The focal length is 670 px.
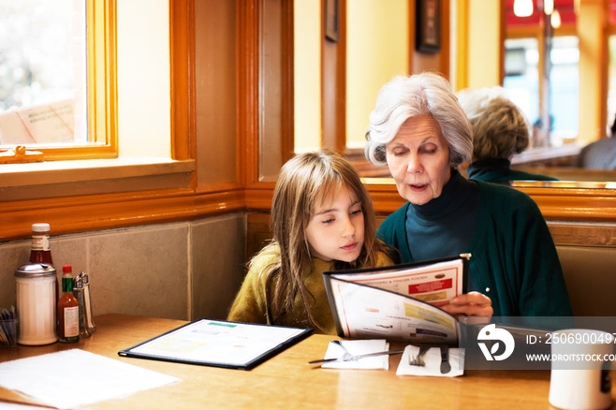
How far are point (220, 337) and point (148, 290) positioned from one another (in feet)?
1.96

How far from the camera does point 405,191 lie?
1982 millimetres

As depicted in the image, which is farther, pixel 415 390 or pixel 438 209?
pixel 438 209

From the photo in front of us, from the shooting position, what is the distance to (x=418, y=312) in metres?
1.47

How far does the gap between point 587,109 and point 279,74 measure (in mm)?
9251

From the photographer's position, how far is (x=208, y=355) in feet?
4.91

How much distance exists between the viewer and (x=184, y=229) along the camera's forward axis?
89.3 inches

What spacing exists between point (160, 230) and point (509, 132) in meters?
1.48

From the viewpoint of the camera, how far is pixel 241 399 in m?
1.24

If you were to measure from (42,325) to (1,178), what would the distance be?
1.23 feet

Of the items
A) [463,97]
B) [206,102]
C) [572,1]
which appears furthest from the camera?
[572,1]

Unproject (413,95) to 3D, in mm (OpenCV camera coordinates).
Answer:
(306, -317, 1943)

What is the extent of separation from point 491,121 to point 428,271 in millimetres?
1482

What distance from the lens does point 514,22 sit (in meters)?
11.5

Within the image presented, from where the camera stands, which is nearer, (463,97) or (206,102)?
(206,102)

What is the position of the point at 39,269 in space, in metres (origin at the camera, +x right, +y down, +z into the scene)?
(-0.65, 0.15, 1.61)

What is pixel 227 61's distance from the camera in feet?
8.22

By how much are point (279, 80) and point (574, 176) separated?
1.91m

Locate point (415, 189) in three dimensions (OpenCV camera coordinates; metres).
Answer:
(0.32, -0.05, 1.96)

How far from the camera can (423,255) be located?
6.64 ft

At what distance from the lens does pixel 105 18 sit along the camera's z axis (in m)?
2.23

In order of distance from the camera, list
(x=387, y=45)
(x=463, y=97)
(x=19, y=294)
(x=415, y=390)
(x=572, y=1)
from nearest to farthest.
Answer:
(x=415, y=390) < (x=19, y=294) < (x=463, y=97) < (x=387, y=45) < (x=572, y=1)

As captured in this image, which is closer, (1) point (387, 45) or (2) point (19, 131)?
(2) point (19, 131)
